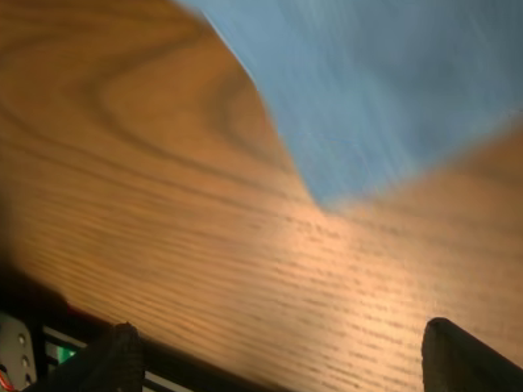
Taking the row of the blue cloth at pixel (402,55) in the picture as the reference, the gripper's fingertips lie below it.
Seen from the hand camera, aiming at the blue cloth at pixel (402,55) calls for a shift up.
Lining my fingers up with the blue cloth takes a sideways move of 52 mm right.
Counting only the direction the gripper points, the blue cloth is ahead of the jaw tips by 113 mm.
